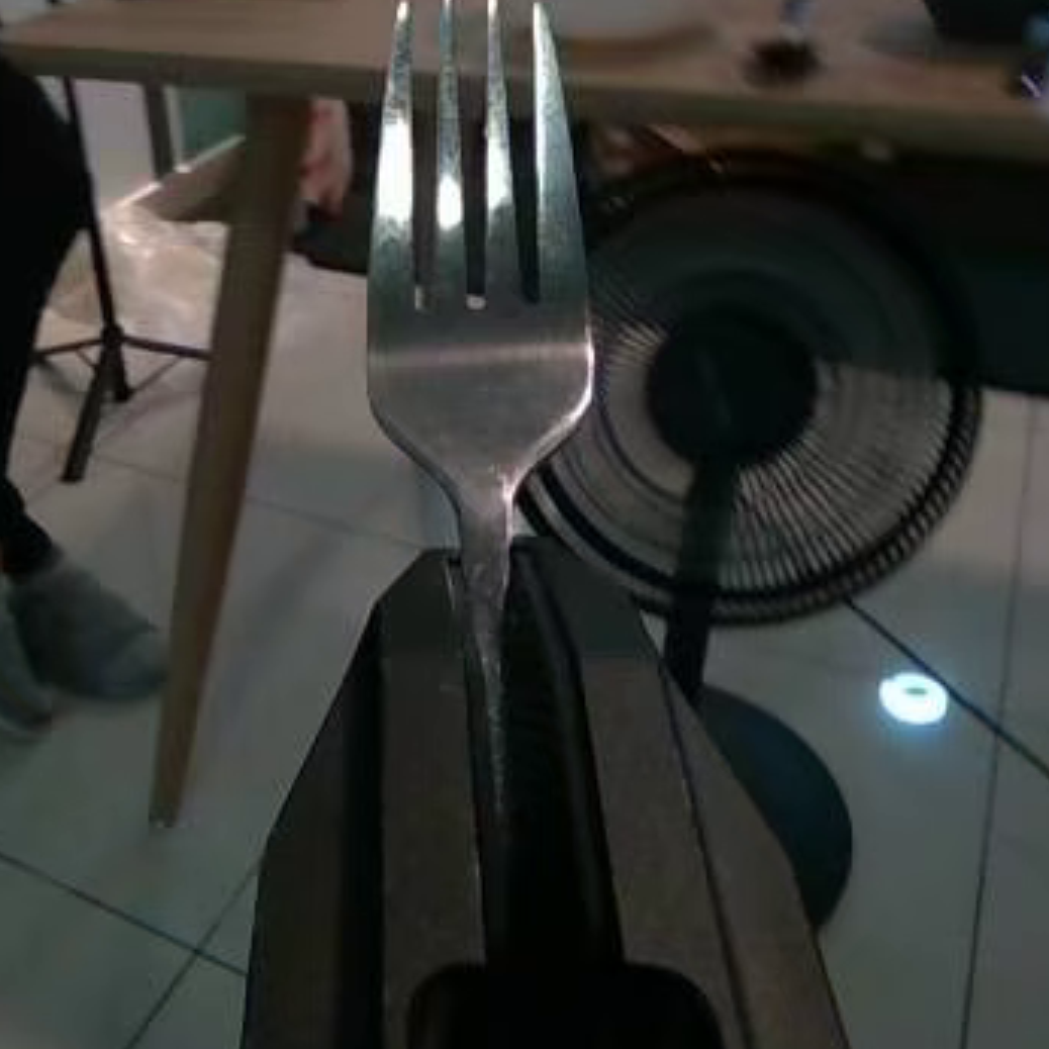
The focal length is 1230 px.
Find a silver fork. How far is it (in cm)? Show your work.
Pixel: (480, 377)
Edges: (371, 357), (589, 357)
Size in the image = 589 - 371 = 218 px
True size: about 2.2 cm
Distance from the camera = focal length * true size / size in the image = 1230 * 2.2 / 218 = 12.4 cm
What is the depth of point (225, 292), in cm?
86.2
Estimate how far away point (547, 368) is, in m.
0.120
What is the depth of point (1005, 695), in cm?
115.3
